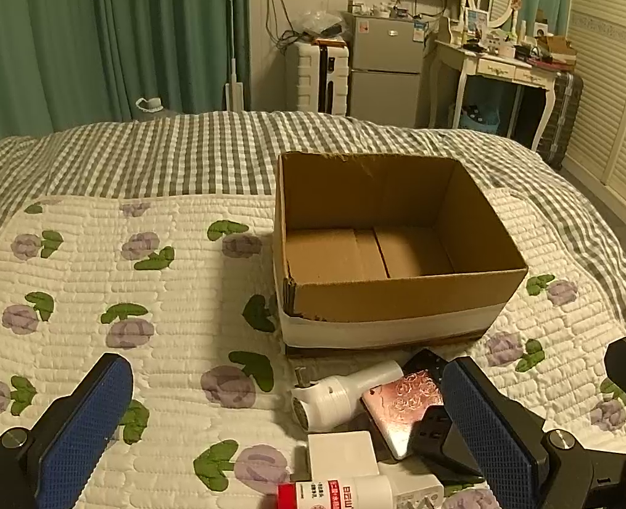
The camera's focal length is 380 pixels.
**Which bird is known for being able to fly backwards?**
The hummingbird

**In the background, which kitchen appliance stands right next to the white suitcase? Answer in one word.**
Fridge

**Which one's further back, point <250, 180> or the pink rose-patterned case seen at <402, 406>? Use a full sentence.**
Looking at point <250, 180> and the pink rose-patterned case seen at <402, 406>, the one further back is point <250, 180>.

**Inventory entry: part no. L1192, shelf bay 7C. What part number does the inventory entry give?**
L1192

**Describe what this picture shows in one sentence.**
A gripper is held over a bed with a floral quilt, where an empty open cardboard box sits behind a small pile of items, with a fridge, a suitcase and a dressing table in the background.

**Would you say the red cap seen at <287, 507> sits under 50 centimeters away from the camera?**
Yes.

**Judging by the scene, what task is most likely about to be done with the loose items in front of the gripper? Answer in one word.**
Packing

